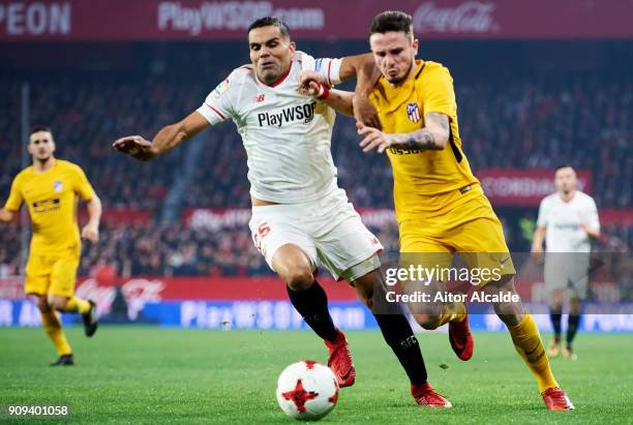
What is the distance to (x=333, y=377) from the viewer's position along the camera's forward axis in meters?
6.23

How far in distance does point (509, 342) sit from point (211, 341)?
4767 millimetres

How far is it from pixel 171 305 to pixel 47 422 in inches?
639

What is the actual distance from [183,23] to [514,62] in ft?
38.1

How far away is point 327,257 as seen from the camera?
732 cm

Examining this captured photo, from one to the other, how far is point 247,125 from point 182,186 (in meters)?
24.3

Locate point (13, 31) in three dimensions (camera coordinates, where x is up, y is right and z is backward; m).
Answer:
(5.11, -8.54, -28.89)

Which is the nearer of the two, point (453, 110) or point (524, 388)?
point (453, 110)

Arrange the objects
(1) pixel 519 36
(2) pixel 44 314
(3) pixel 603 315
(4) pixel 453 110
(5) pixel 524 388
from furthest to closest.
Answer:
(1) pixel 519 36, (3) pixel 603 315, (2) pixel 44 314, (5) pixel 524 388, (4) pixel 453 110

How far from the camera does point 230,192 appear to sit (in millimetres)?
29625

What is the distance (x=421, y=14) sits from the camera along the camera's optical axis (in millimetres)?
28875

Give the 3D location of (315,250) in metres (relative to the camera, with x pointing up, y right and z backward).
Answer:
(-0.27, 0.00, -7.27)

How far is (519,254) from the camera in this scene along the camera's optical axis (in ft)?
72.7

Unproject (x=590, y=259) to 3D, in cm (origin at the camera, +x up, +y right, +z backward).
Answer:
(-62, 366, -1370)

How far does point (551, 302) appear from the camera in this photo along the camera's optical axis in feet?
43.7

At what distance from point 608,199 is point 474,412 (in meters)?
23.7

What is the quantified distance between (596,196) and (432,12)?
23.2 ft

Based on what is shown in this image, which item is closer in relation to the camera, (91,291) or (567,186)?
(567,186)

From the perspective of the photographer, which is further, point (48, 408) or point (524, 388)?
point (524, 388)

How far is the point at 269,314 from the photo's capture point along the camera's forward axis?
70.4ft

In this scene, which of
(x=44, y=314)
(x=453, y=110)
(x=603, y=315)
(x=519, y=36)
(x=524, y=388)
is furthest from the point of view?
(x=519, y=36)

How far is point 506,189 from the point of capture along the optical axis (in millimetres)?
29984

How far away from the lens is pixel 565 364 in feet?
38.1
